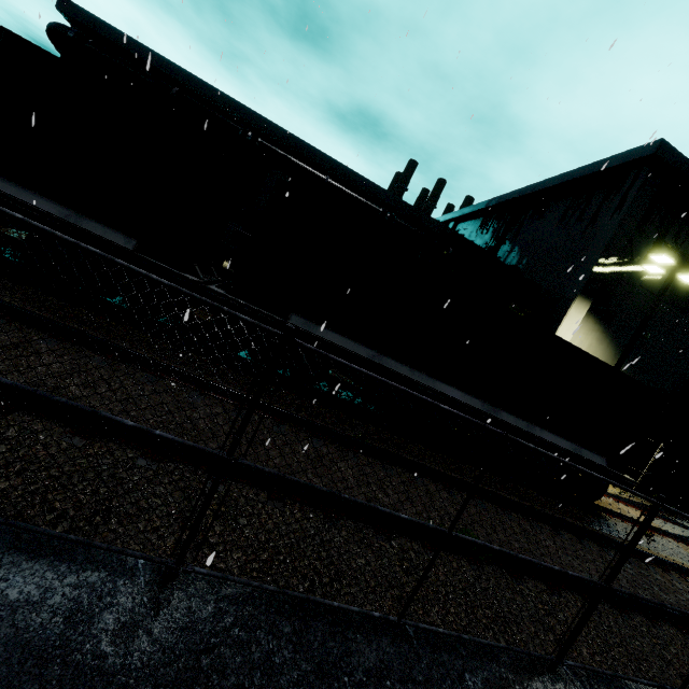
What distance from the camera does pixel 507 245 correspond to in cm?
2598

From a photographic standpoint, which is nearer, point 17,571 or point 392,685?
point 17,571

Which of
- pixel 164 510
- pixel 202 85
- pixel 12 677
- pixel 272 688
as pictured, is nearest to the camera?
pixel 12 677

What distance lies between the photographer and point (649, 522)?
3531mm

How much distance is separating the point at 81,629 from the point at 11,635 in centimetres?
34

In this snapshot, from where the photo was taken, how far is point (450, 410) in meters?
2.86

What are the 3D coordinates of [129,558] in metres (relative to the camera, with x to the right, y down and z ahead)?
(-1.72, 1.71, 2.76)

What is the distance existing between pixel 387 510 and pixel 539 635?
3000mm

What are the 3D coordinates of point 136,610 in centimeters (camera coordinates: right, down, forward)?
(-149, 190, 246)

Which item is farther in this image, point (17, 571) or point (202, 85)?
point (202, 85)

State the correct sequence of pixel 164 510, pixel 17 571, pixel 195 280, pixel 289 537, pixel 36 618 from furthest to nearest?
pixel 195 280 → pixel 289 537 → pixel 164 510 → pixel 17 571 → pixel 36 618

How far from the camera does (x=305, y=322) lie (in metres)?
7.79

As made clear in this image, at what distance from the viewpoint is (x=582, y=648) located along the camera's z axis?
4219 mm

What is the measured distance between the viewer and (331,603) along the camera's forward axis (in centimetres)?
306

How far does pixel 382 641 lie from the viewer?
3143 millimetres

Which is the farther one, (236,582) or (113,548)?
(236,582)

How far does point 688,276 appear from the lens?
564 inches

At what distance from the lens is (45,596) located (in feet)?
7.43

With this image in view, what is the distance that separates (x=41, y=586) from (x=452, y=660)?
353 centimetres

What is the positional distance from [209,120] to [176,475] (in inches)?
932

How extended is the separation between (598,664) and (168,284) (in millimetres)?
6210

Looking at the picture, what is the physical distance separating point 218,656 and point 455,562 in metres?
3.17

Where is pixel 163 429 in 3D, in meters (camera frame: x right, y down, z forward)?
(-2.28, 1.06, 4.33)
